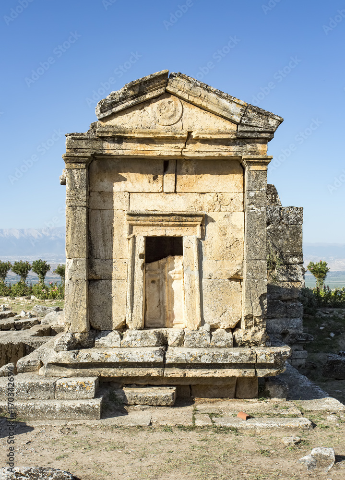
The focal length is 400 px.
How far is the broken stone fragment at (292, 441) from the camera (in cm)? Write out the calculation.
Edges: (281, 441), (300, 441)
Physical size ≈ 23.6 cm
Size in pixels = 300 - 281 = 19 px
Distance = focal length * physical size / size in pixels = 400 * 23.6 / 19 = 496.8 cm
